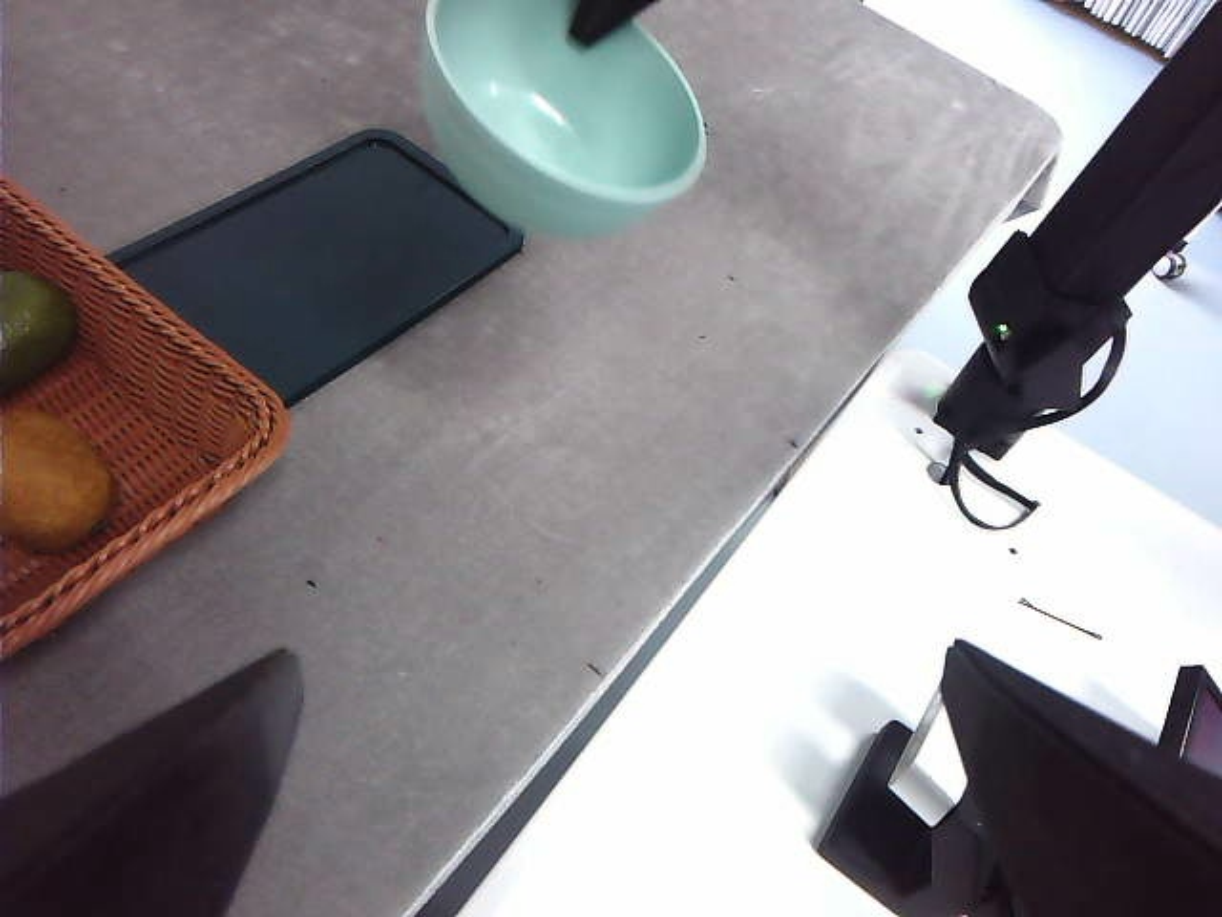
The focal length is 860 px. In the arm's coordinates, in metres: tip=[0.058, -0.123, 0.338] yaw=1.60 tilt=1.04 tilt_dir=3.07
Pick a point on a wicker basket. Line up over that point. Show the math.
Wicker basket: at (172, 411)
Spot straight below the gripper: below the picture
Offset right in the picture ≈ -0.207 m
Offset up in the picture ≈ 0.265 m
Picture right, in the arm's axes = (cos(yaw), sin(yaw)) = (cos(1.60), sin(1.60)) = (-0.029, 1.000)
Picture up, in the arm's axes = (-sin(yaw), cos(yaw)) = (-1.000, -0.029)
Move = offset right · picture right + offset up · picture up = -0.207 · (-0.029, 1.000) + 0.265 · (-1.000, -0.029) = (-0.259, -0.215) m
New position = tip + move = (0.058, -0.123) + (-0.259, -0.215) = (-0.201, -0.338) m
Length of the move = √((-0.259)² + (-0.215)²) = 0.337 m
Lined up already (within 0.02 m)? 0.337 ≥ 0.02, so no
